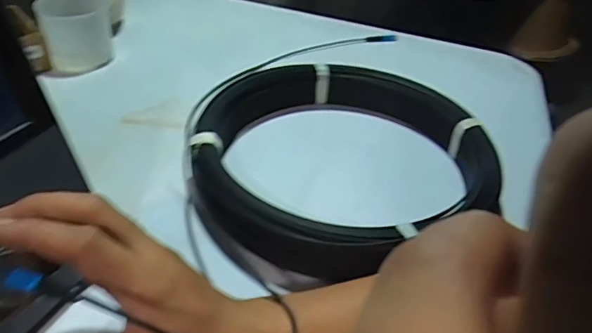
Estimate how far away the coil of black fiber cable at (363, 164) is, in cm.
47.4
